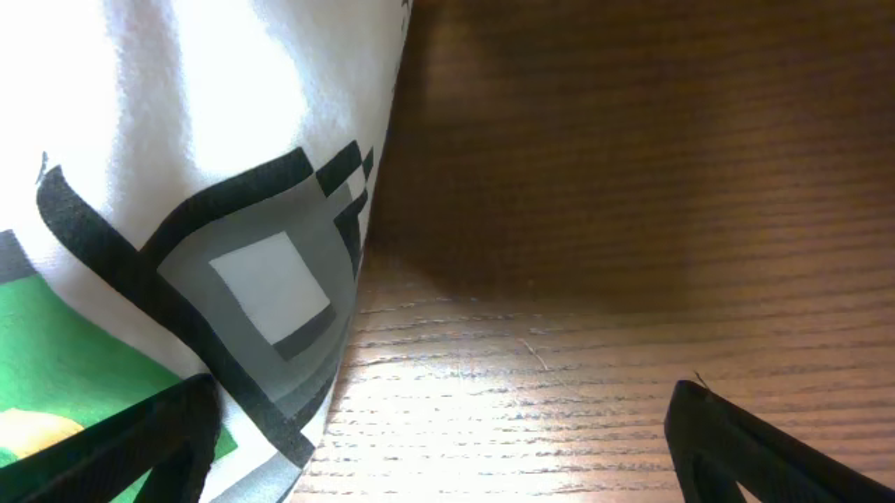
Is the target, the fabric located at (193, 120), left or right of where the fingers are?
left
